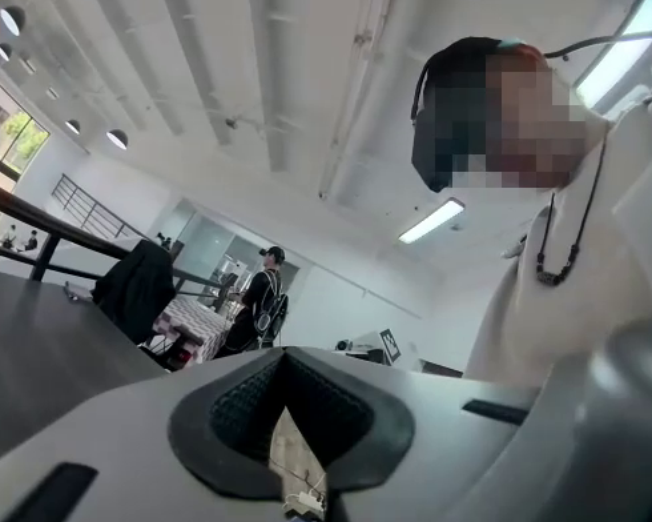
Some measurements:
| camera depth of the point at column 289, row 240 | 3.8 metres |
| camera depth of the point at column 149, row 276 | 0.9 metres |
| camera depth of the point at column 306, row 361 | 0.1 metres |
